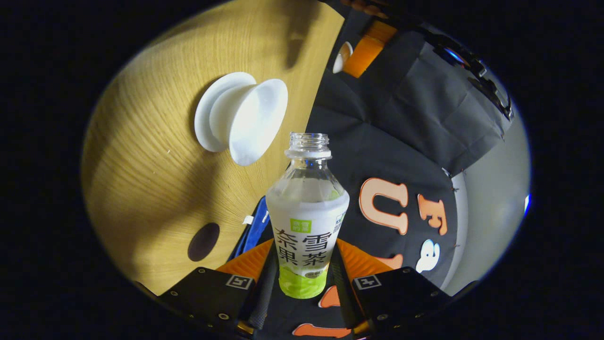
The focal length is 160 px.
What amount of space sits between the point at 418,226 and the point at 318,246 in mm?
776

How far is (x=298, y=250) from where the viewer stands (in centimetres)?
9.7

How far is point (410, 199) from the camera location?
64.7cm

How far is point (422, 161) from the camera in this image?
2.702ft

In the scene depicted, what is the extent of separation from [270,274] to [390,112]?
93.3 centimetres

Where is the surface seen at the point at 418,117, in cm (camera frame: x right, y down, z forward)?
(68.2, -38.1, 64.1)

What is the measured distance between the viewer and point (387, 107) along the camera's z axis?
0.68 meters

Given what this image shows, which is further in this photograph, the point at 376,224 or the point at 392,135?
the point at 392,135

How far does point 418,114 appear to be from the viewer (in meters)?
0.62

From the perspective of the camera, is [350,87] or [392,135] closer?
[350,87]

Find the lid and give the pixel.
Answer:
(343, 55)

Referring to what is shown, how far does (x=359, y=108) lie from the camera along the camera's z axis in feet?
2.42

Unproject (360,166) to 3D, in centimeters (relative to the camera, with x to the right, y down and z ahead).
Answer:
(28.0, -4.0, 69.8)

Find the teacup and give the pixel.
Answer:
(252,120)

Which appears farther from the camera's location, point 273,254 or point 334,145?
point 334,145

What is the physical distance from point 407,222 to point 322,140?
736 mm

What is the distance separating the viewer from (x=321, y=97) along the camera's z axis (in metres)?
0.72

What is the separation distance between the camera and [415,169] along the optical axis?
2.517 feet

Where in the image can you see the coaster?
(203, 242)

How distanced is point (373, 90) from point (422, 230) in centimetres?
88.3

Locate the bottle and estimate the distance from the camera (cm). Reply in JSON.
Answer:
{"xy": [306, 217], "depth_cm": 8.5}
